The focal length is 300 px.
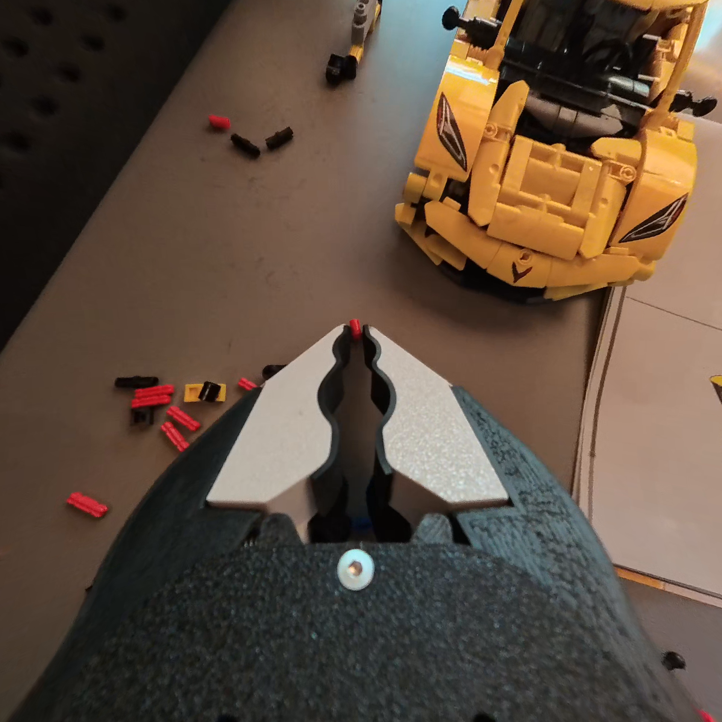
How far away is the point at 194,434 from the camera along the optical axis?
0.138 m

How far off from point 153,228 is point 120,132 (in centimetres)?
5.2

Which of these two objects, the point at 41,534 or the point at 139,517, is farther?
the point at 41,534

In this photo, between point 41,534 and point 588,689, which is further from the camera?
point 41,534

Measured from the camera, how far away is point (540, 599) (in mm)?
46

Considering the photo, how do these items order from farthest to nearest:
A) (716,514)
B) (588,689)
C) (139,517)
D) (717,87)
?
(717,87) → (716,514) → (139,517) → (588,689)

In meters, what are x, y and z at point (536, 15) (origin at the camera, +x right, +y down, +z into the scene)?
(0.090, -0.177, 0.155)

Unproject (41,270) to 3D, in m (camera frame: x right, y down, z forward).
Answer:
(-0.150, -0.042, 0.142)

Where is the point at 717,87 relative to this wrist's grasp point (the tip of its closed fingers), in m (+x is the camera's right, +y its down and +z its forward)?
(0.219, -0.153, 0.034)

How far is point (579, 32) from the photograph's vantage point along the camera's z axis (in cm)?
15.1

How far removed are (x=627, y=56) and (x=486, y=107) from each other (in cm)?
9.1

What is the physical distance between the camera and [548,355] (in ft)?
0.527

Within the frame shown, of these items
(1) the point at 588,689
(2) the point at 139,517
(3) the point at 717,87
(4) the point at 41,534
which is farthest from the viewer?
(3) the point at 717,87

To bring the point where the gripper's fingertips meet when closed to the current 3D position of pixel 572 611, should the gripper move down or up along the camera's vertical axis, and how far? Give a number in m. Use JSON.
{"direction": "down", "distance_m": 0.052}

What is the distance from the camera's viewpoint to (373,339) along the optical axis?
0.122 m

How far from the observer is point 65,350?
14.0cm

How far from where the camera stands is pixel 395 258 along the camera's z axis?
0.165m

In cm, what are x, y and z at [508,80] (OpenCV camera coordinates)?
(6.8, -12.8, 13.9)

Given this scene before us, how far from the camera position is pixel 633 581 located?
0.463 ft

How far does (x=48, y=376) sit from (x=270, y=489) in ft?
0.469

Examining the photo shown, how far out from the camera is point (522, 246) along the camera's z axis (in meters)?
0.137

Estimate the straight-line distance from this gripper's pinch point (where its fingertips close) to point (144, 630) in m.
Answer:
0.125

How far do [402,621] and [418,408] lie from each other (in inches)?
1.99

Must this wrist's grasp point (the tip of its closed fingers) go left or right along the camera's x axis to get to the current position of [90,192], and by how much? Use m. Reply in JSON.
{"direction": "left", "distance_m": 0.134}

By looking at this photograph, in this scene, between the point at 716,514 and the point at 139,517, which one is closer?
the point at 139,517

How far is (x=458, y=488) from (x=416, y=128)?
20.5 cm

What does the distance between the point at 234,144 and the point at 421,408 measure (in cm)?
17.8
